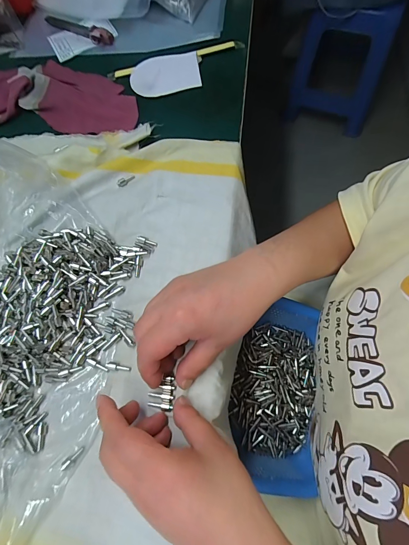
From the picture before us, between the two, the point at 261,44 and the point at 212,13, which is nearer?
the point at 212,13

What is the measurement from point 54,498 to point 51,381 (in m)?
0.092

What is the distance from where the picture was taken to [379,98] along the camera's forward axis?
1290 millimetres

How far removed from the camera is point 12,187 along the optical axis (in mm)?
336

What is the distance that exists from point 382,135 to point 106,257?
1624mm

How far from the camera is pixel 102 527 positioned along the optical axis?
0.780 feet

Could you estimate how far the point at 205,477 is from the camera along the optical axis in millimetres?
192

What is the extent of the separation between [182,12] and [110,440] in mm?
587

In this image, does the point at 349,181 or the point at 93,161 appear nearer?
the point at 93,161

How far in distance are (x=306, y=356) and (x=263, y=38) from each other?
134.2cm

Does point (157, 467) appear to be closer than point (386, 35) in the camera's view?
Yes

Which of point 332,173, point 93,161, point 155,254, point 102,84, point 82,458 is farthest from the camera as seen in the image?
point 332,173

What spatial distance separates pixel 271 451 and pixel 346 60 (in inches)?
52.92

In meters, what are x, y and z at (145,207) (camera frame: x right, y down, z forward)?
(-0.067, -0.074, 0.346)

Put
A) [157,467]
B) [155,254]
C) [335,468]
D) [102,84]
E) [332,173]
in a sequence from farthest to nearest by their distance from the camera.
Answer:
1. [332,173]
2. [102,84]
3. [155,254]
4. [335,468]
5. [157,467]

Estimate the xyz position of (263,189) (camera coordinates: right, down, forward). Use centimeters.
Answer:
(35.8, -50.3, 182.1)

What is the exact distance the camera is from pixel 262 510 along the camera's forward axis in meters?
0.189

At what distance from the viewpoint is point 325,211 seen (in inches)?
12.77

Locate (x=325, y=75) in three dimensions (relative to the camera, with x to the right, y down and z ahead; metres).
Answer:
(0.484, -0.786, 1.206)

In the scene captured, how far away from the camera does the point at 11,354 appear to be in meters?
0.287

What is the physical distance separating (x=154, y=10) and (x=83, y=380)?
21.92 inches

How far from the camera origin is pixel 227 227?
33.0cm

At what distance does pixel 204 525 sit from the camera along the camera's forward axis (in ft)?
0.587
